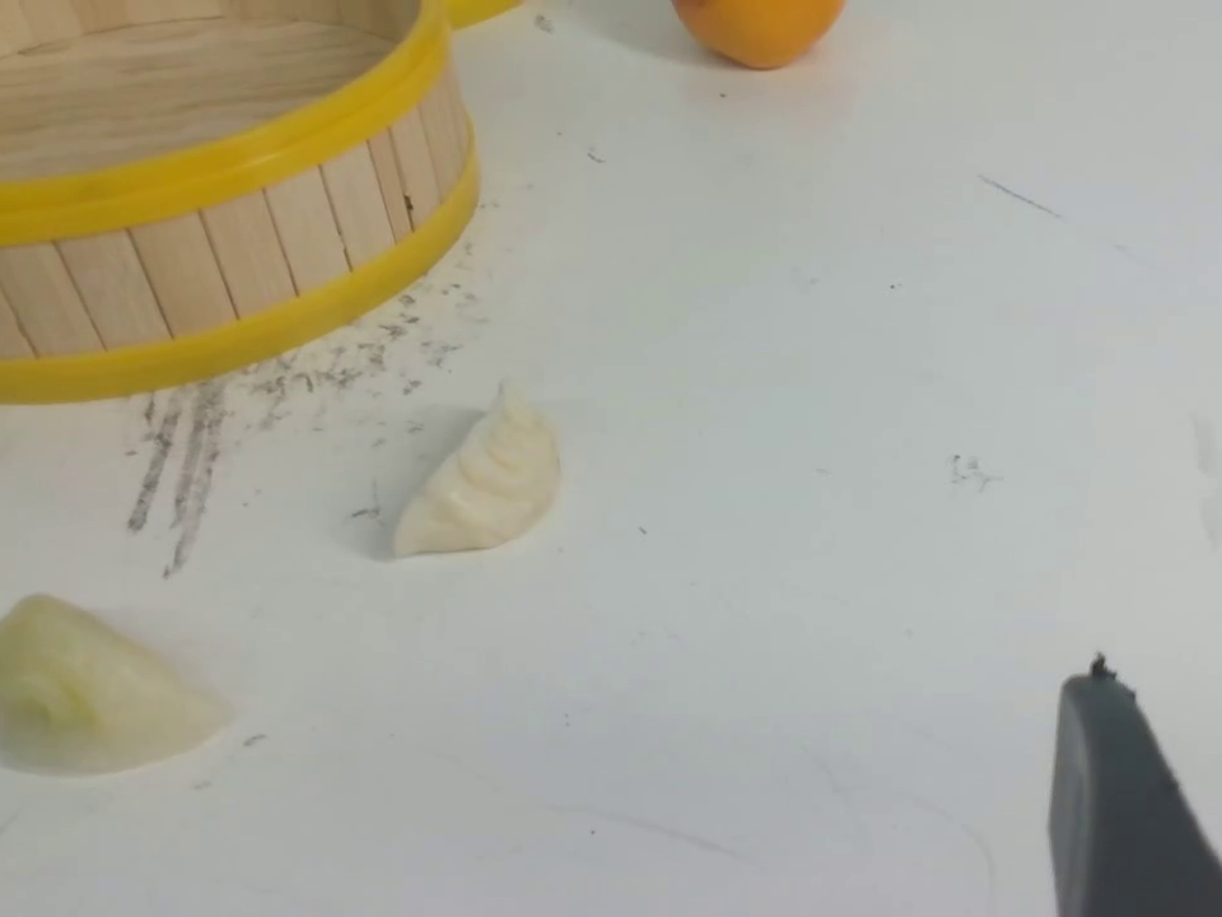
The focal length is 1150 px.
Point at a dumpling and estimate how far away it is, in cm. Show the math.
Position in the image: (480, 504)
Endpoints: (442, 551), (546, 421)
Size in the image = √((546 − 442)² + (551 − 421)²) = 166 px
Actual size ≈ 4.4 cm
Distance = focal length × actual size / size in the image = 1150 × 4.4 / 166 = 30.5 cm
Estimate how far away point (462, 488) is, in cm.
29.4
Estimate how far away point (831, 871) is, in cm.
23.1
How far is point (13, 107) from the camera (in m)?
0.42
